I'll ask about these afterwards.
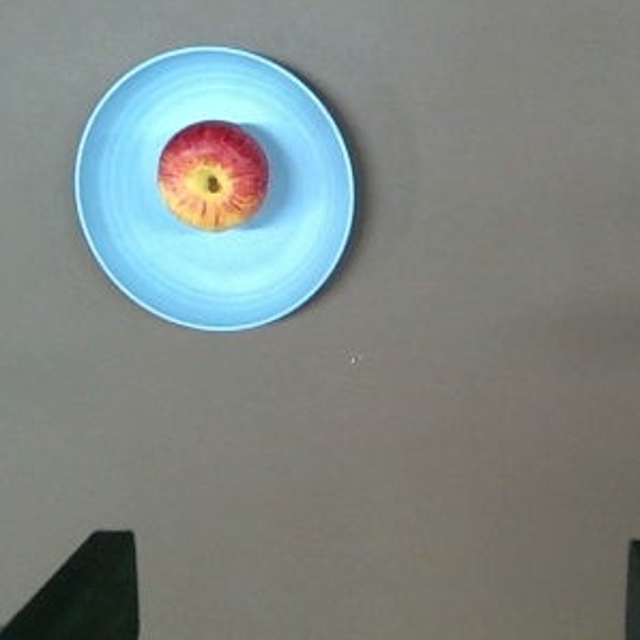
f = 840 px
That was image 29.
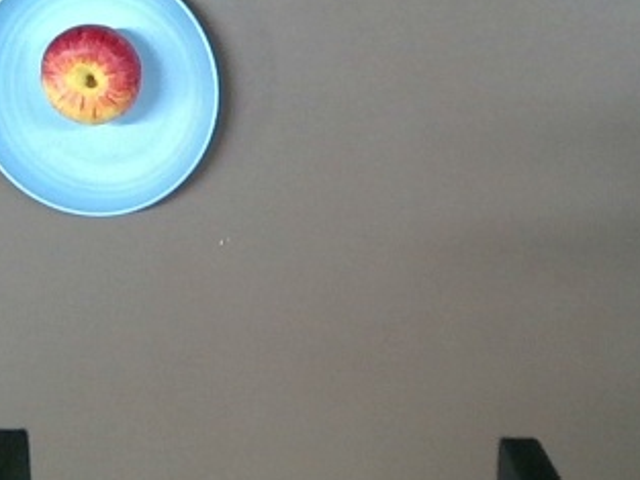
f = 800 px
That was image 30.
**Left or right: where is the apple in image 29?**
left

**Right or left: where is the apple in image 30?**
left

